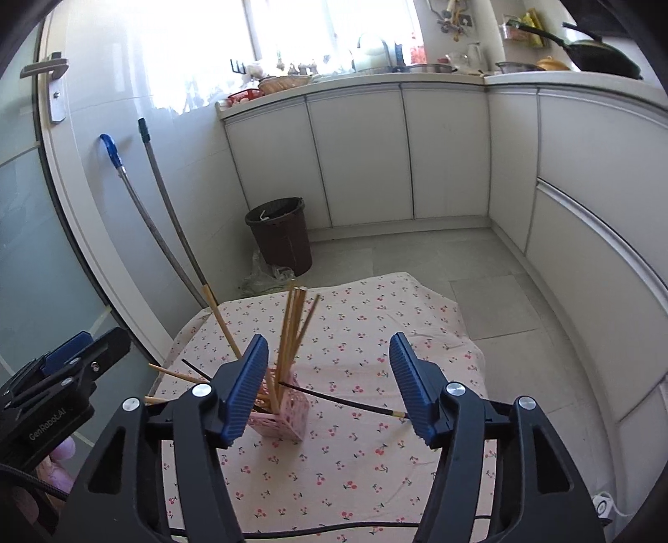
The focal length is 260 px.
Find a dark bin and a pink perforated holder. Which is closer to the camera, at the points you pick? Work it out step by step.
Dark bin: pixel (277, 223), depth ≈ 96.3 cm
Pink perforated holder: pixel (288, 425), depth ≈ 28.5 cm
Depths: 28.5 < 96.3
Answer: pink perforated holder
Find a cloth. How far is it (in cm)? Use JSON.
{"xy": [358, 464], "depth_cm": 27.6}
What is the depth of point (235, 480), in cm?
26.8
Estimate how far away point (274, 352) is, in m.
0.460
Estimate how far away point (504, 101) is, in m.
0.654
